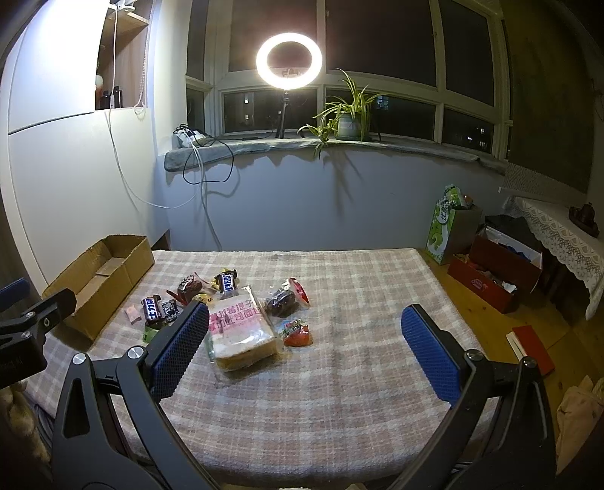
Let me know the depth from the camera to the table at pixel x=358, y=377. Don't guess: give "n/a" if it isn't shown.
9.5 inches
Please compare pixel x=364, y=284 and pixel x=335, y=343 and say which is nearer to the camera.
pixel x=335, y=343
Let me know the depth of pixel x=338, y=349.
11.1 inches
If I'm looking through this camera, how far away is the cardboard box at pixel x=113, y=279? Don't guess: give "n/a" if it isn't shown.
12.0 inches
